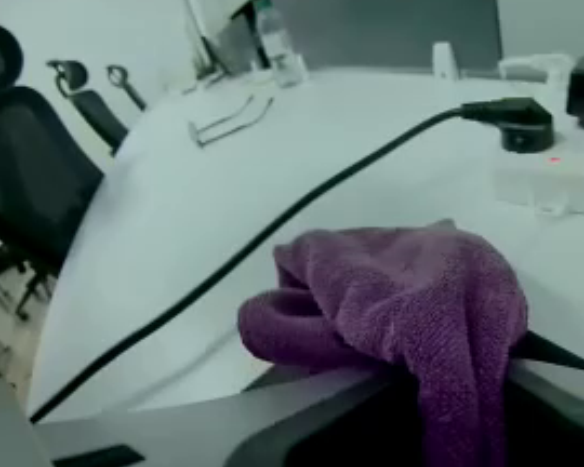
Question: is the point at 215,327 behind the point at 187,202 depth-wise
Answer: No.

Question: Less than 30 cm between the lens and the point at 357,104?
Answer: No.

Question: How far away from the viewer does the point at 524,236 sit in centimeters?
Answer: 14.7 cm.

